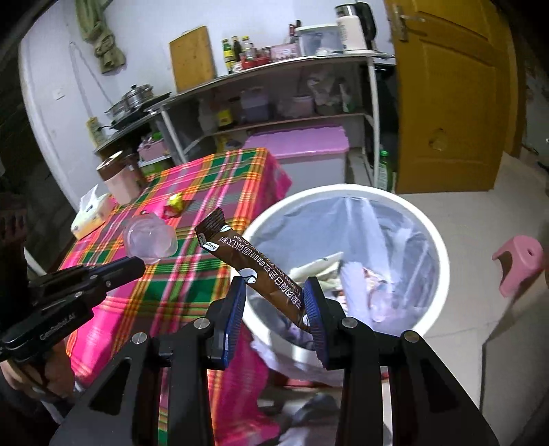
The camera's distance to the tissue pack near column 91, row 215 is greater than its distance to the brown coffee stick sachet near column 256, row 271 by 291 millimeters.
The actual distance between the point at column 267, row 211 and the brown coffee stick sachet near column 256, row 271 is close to 184 millimeters.
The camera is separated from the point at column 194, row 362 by 56 millimeters.
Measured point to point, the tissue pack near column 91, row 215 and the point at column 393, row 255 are 673 millimeters apart.
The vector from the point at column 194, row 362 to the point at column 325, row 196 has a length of 280 millimeters.
